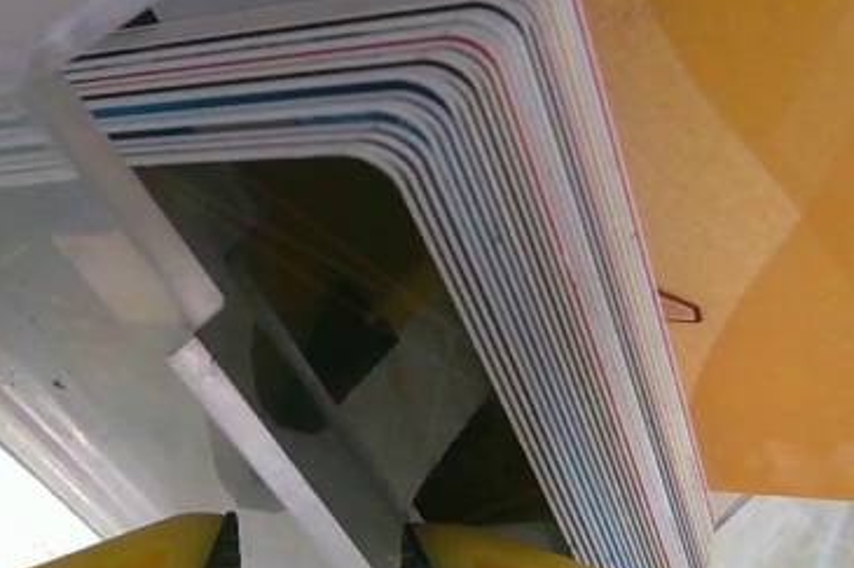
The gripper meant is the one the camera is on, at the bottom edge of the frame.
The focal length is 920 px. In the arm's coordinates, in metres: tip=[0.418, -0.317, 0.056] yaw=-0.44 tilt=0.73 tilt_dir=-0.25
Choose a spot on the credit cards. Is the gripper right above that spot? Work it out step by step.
Credit cards: pixel (752, 148)
Where the gripper would land: (324, 560)
Offset right in the image ≈ 0.027 m
Offset up in the image ≈ 0.043 m
Image right, in the arm's axes = (cos(yaw), sin(yaw)) = (cos(-0.44), sin(-0.44)) = (0.905, -0.426)
Image up, in the arm's axes = (-sin(yaw), cos(yaw)) = (0.426, 0.905)
Move = offset right × image right + offset up × image up = 0.027 × (0.905, -0.426) + 0.043 × (0.426, 0.905) = (0.043, 0.027) m
Target = tip + move = (0.418, -0.317) + (0.043, 0.027) = (0.461, -0.290) m
Distance to move = √(0.043² + 0.027²) = 0.051 m
Lined up (within 0.02 m)? 0.051 ≥ 0.02, so no
